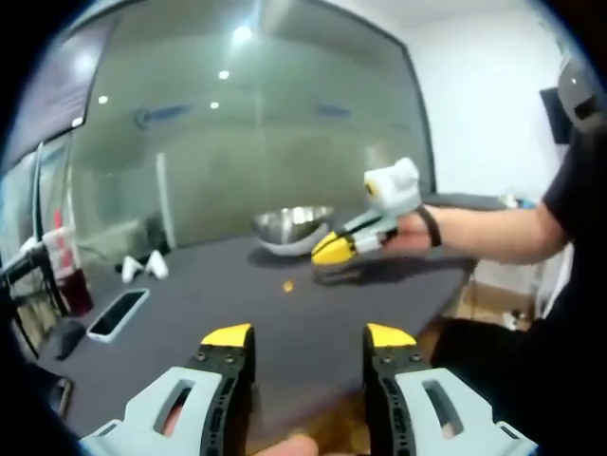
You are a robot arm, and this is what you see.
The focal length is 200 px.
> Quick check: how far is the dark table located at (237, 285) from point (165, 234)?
approx. 53.1 centimeters
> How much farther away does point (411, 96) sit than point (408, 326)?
approx. 98.3 centimeters
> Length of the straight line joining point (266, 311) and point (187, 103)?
approx. 79.7 centimeters
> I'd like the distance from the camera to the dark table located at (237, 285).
approx. 33.0 centimeters
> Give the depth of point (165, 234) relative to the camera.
approx. 63.3 centimeters
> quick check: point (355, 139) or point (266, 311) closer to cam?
point (266, 311)
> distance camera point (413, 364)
approx. 6.2 centimeters
